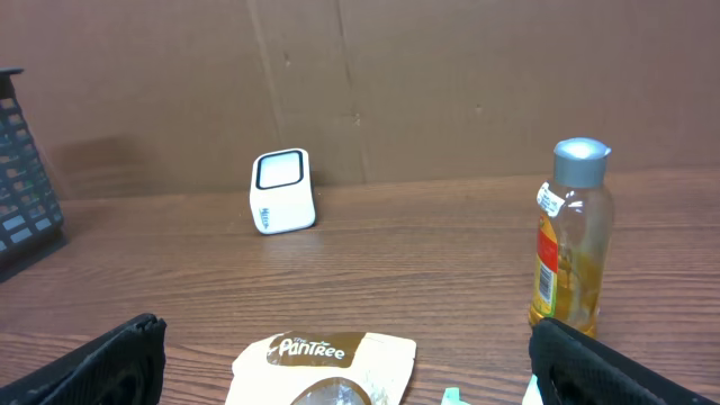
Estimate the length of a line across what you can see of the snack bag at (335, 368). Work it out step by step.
Actual span ≈ 14.5 cm
Endpoints: (232, 368), (412, 368)
Span in pixels = 412 - 232 = 180 px
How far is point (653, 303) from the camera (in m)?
0.317
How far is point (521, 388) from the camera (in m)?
0.266
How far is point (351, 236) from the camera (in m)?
0.497
